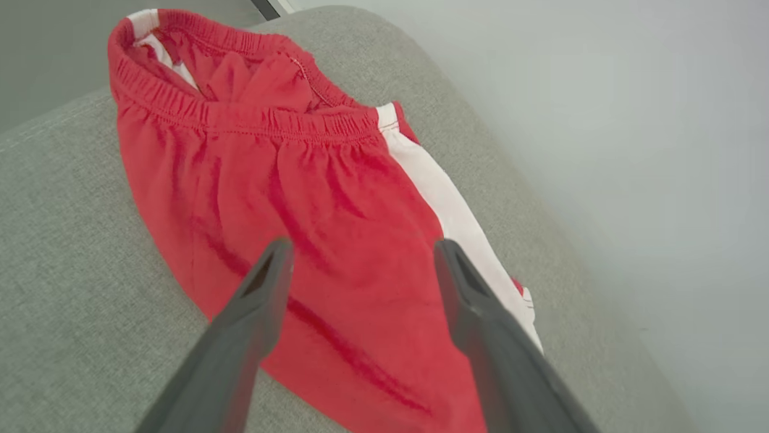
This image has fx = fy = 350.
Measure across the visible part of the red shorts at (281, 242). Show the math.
Actual span: about 15.4 cm
Opposite edges: (194, 302), (421, 146)
Span in the image = sqrt((421 - 194)^2 + (302 - 146)^2) = 275 px
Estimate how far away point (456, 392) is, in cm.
17.6
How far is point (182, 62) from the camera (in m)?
0.184
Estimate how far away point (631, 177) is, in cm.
38.4
